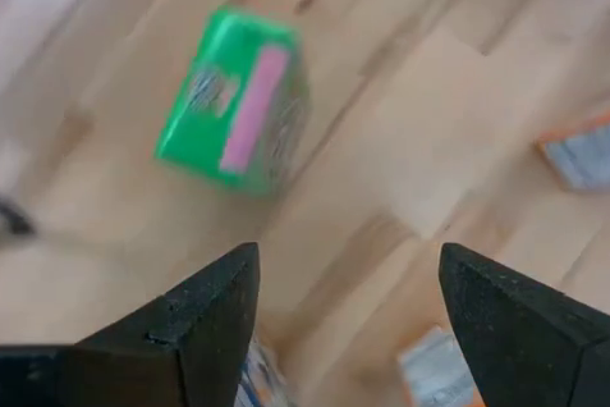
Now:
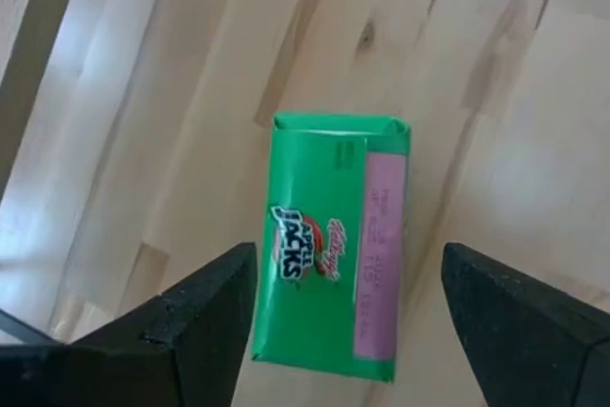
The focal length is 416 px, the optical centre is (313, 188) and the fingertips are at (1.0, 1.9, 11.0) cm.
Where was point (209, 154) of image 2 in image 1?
[153, 53]
